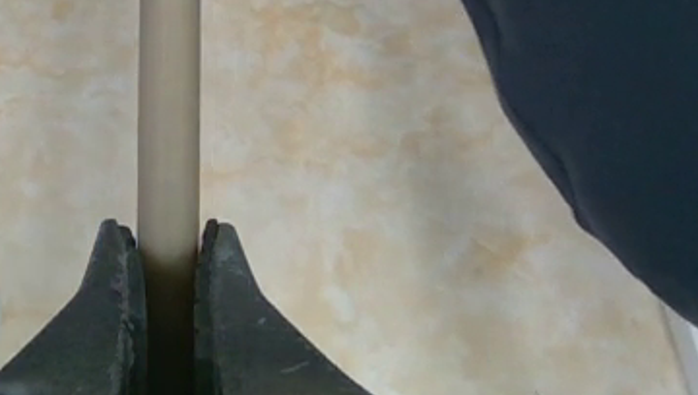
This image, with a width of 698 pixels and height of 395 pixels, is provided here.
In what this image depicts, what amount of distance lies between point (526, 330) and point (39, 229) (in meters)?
0.319

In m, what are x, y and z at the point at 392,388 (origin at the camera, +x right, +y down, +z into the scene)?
(0.023, 0.117, 0.542)

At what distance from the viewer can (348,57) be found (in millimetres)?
611

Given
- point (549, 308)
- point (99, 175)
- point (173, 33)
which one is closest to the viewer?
point (173, 33)

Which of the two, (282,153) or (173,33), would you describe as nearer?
(173,33)

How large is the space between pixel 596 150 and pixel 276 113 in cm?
28.5

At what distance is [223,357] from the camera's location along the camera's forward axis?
0.088 metres

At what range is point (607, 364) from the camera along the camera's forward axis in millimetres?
585

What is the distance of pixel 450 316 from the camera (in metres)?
0.567

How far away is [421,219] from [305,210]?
0.258ft

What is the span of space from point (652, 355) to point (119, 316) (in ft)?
1.804

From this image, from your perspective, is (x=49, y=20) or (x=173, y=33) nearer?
(x=173, y=33)

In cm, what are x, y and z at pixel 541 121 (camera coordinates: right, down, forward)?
(7.6, -3.2, 36.2)

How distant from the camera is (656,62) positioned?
0.293 metres

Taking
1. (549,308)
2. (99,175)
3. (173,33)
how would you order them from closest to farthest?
(173,33), (99,175), (549,308)

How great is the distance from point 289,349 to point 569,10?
249mm

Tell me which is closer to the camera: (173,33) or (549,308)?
(173,33)

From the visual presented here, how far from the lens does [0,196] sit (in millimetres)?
512

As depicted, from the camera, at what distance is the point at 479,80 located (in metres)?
0.632

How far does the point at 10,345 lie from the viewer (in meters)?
0.485

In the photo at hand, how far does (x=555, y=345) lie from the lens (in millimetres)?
579

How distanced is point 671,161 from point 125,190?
340mm

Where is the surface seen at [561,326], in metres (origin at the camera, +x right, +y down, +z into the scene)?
(0.132, 0.082, 0.585)
